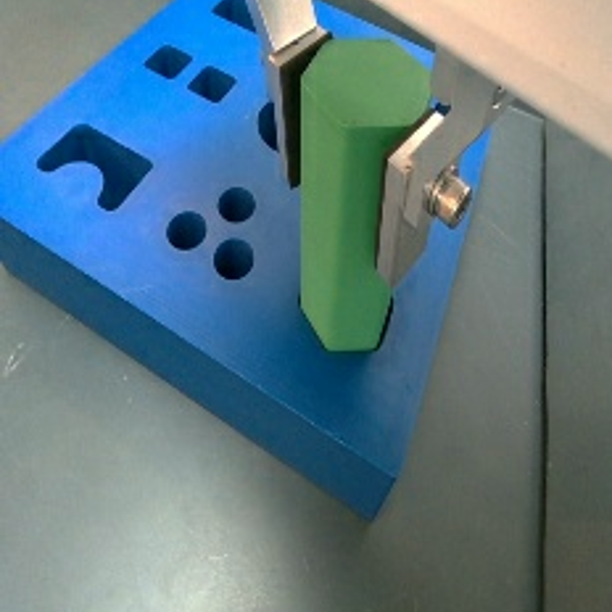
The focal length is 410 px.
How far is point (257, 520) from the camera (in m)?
0.19
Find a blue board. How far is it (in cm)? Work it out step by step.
Pixel: (149, 201)
Opposite edges: (82, 77), (408, 443)
Size in the image = sqrt((408 - 82)^2 + (443 - 77)^2) = 490 px
True size ≈ 23.5 cm
Distance from the camera = focal length * true size / size in the image = 410 * 23.5 / 490 = 19.7 cm
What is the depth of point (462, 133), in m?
0.10
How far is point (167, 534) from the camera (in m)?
0.18
